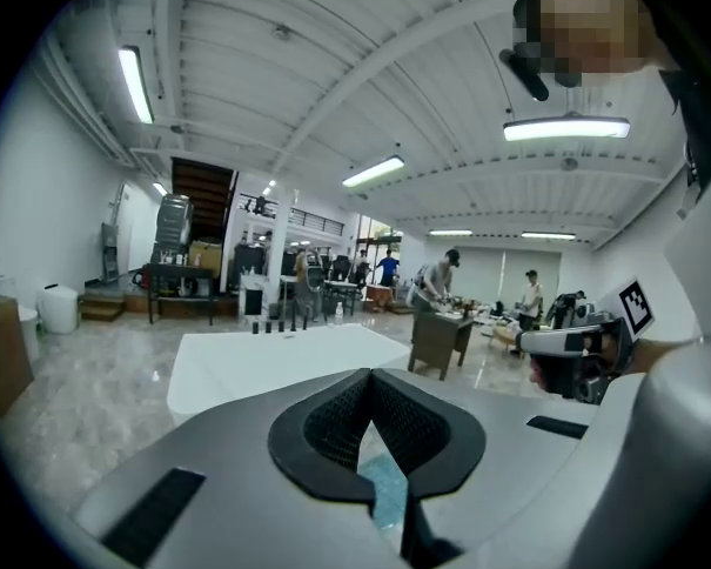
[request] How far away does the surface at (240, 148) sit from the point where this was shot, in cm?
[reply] 228.1
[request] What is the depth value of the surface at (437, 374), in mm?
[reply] 1962
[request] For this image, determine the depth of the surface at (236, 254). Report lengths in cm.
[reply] 303.2
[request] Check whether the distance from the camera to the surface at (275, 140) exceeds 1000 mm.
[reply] yes
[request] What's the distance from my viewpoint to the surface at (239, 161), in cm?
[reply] 249.2
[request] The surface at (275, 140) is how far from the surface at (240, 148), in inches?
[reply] 29.9
